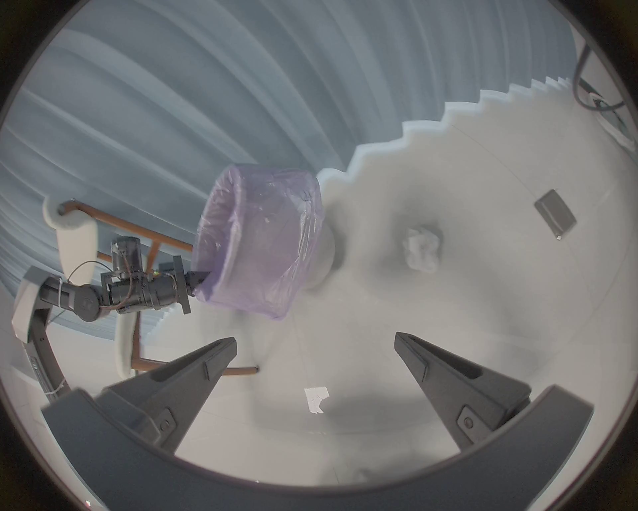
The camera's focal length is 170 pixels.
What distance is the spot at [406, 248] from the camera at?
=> approx. 33.4 centimeters
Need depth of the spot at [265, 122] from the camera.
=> approx. 40.8 centimeters
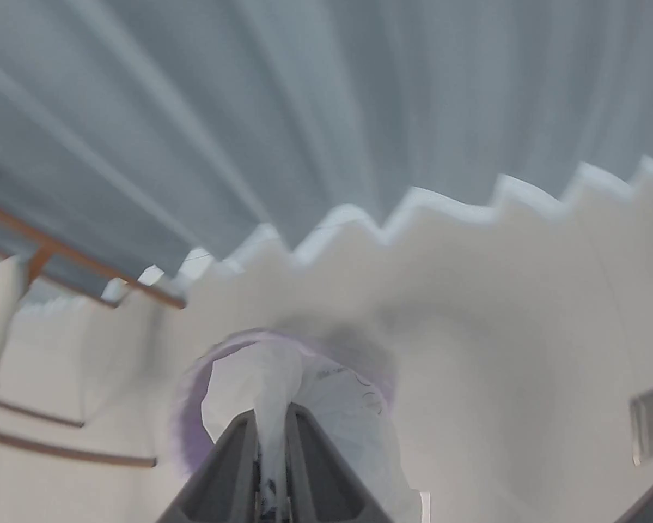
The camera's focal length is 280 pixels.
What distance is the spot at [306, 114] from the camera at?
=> approx. 44.4 centimeters
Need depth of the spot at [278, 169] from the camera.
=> approx. 47.7 centimeters
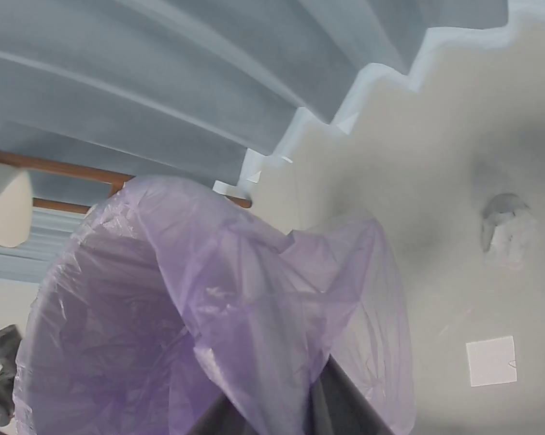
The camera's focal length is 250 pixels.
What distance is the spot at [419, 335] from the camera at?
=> approx. 37.1 centimeters
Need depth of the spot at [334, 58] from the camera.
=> approx. 47.0 centimeters
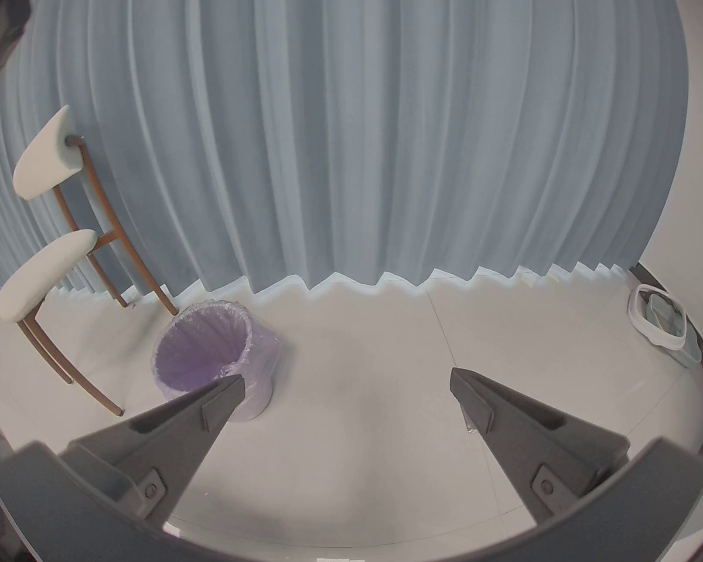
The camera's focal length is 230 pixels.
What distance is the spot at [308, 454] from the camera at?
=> approx. 43.8 centimeters
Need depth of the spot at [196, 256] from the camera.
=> approx. 69.6 centimeters
